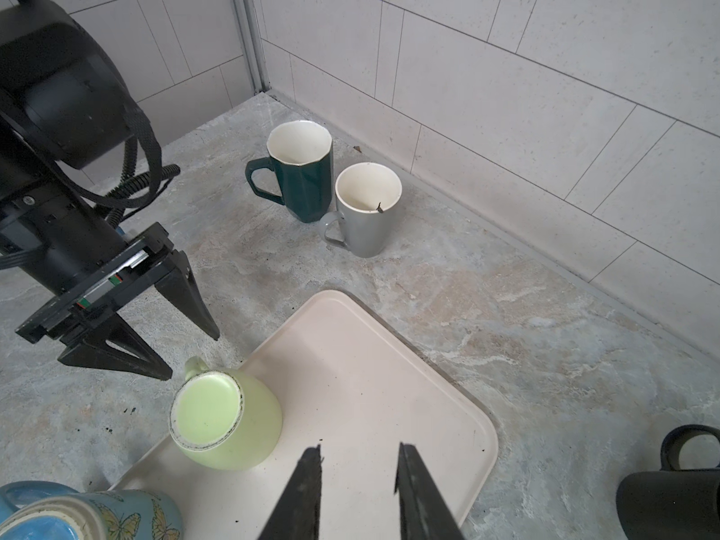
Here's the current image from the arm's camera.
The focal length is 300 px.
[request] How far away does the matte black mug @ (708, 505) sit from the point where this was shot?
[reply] 8.6 in
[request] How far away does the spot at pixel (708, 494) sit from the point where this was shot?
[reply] 8.8 in
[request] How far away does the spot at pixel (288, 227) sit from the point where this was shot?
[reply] 18.6 in
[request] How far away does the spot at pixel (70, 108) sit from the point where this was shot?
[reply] 7.4 in
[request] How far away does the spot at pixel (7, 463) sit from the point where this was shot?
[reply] 11.6 in
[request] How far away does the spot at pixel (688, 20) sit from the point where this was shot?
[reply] 10.9 in
